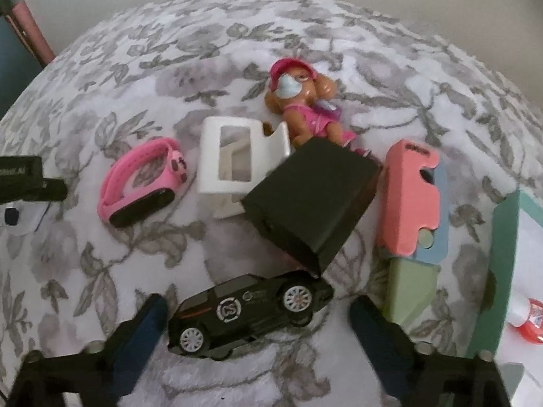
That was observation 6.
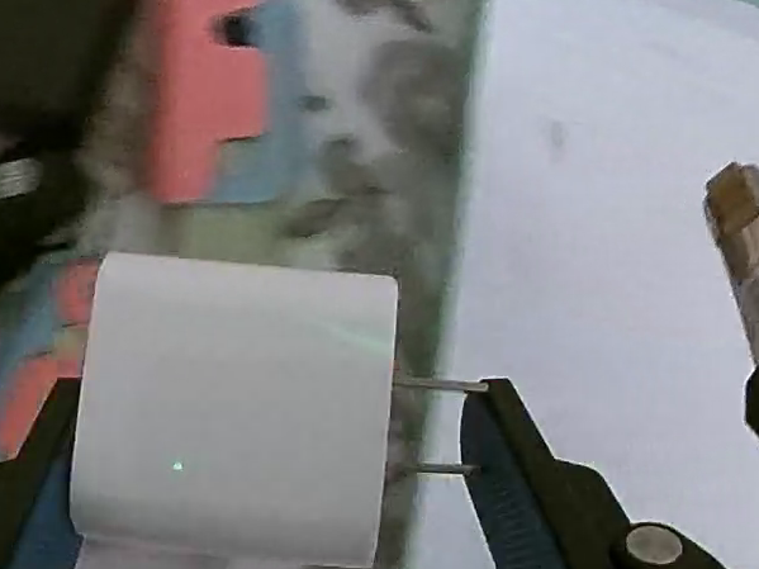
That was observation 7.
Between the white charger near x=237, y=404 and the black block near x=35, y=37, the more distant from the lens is the black block.
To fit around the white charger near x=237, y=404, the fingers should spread 39 mm.
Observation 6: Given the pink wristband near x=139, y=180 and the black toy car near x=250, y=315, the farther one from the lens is the pink wristband.
